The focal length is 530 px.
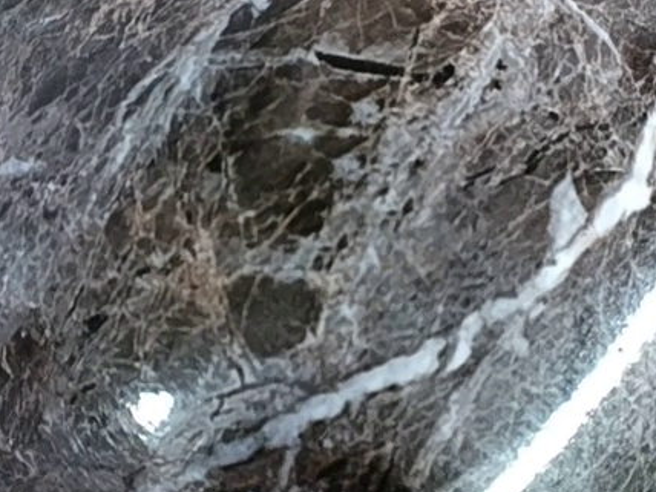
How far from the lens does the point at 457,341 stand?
9.6 cm

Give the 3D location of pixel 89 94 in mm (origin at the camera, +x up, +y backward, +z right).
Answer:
(30, -95, -47)

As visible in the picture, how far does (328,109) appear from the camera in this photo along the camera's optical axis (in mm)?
95

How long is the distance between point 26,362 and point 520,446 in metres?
0.104

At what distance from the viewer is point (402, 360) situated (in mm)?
97

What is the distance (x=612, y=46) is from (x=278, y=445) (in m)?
0.106

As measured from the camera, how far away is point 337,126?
0.312 ft

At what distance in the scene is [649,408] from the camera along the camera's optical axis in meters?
0.097

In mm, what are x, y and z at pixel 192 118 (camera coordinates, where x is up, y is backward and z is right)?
(24, -95, -25)

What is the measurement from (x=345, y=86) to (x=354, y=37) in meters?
0.010

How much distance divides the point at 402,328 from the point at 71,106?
7.8 cm

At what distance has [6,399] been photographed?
97 mm

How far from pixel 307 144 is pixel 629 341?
77mm

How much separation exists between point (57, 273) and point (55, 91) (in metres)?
0.037

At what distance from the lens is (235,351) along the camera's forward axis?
0.316 ft

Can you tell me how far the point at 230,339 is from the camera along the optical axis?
0.316 feet

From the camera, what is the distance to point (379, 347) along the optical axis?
0.316 feet

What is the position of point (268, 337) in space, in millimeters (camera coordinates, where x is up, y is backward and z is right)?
(-17, -96, -11)
